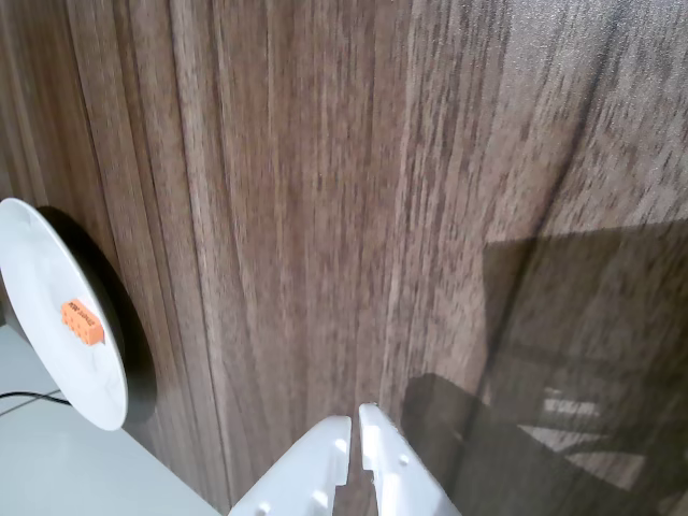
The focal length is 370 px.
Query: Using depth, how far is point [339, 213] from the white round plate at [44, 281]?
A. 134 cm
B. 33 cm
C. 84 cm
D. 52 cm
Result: B. 33 cm
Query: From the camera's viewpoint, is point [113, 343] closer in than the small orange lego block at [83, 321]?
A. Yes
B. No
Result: A. Yes
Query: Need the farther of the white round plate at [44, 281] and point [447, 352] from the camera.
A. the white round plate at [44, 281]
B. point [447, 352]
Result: A. the white round plate at [44, 281]
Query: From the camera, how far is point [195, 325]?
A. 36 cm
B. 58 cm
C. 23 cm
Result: C. 23 cm
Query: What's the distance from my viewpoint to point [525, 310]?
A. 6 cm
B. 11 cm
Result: B. 11 cm
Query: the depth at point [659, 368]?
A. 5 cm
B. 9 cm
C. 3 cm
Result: B. 9 cm
